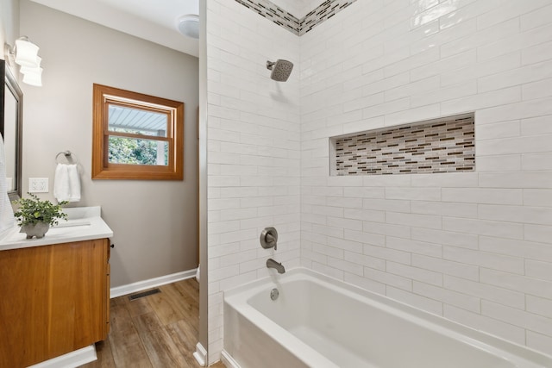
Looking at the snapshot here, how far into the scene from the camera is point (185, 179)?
298cm

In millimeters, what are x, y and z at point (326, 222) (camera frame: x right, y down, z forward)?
(395, 304, 1858)

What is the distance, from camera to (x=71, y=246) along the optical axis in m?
1.51

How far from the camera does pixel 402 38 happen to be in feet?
4.64

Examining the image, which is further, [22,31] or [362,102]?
[22,31]

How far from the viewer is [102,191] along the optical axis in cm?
245

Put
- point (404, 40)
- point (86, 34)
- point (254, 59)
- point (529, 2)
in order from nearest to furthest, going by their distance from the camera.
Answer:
point (529, 2)
point (404, 40)
point (254, 59)
point (86, 34)

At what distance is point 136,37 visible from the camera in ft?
8.68

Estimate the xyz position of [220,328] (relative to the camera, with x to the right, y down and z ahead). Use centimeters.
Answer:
(-38, 98, 161)

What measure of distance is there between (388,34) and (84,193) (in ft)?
9.58

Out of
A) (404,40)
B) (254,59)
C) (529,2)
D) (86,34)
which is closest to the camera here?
(529,2)

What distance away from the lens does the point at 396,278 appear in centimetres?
145

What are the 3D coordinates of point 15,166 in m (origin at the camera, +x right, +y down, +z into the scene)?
(-1.99, -0.13, 1.81)

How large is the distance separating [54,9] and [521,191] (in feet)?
12.4

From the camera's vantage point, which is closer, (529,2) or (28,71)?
(529,2)

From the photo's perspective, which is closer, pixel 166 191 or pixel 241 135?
pixel 241 135

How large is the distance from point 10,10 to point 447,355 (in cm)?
368

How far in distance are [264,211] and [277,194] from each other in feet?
0.59

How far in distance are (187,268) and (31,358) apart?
1636mm

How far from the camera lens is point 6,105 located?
1542 millimetres

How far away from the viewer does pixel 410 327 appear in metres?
1.33

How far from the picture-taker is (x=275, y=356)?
120 cm

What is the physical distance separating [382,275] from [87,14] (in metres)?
3.44
